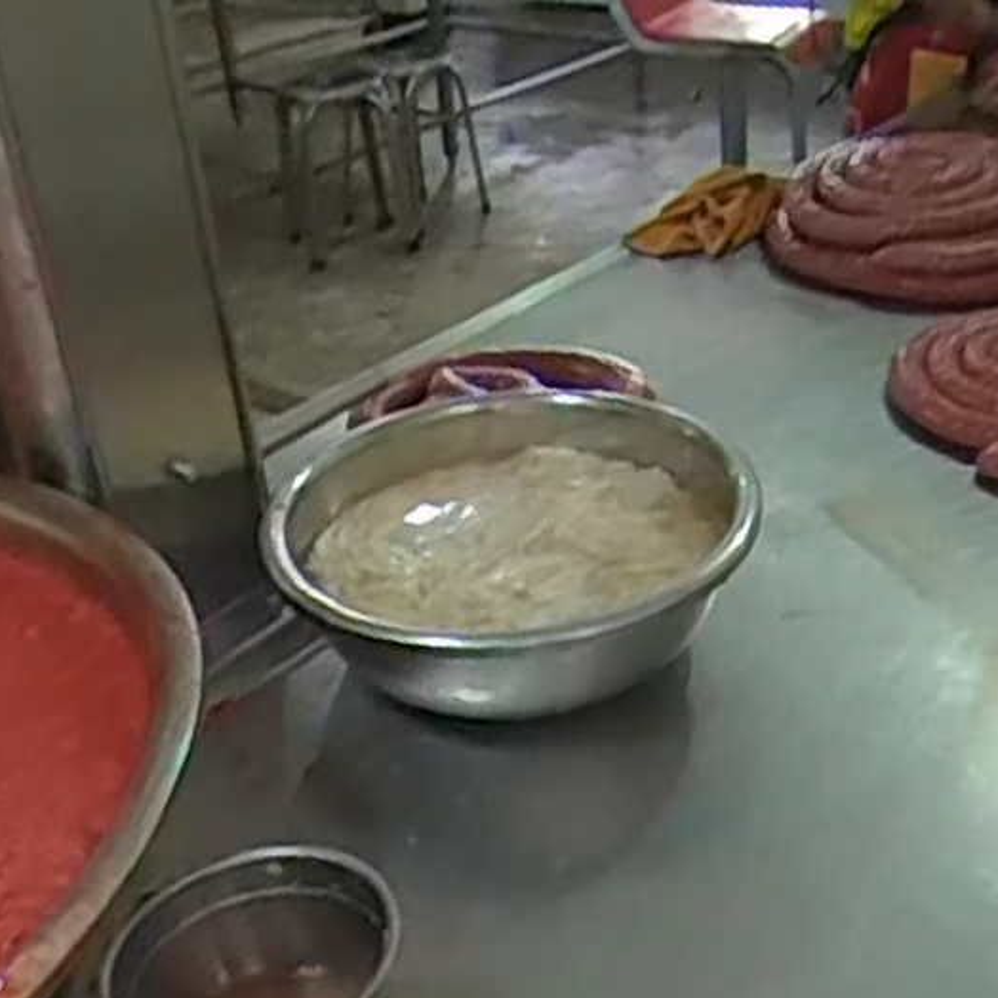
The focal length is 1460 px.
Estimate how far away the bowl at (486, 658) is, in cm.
107.7
